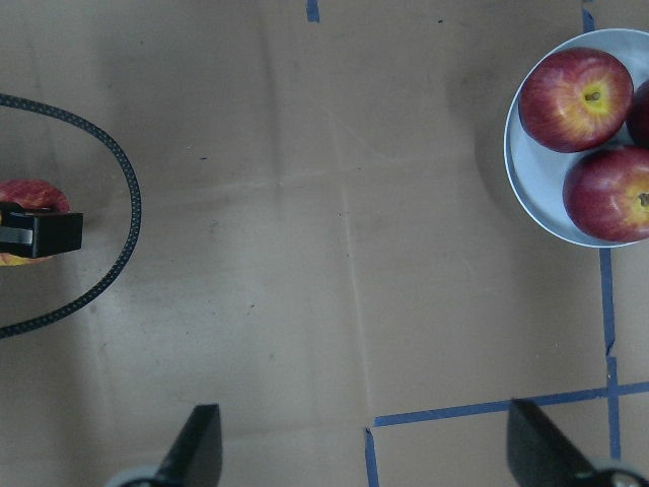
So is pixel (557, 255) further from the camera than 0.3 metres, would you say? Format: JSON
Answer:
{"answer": true}
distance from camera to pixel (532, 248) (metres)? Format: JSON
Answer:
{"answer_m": 0.429}
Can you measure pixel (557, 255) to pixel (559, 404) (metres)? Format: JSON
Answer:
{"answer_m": 0.144}
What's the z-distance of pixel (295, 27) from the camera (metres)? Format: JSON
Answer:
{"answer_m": 0.406}
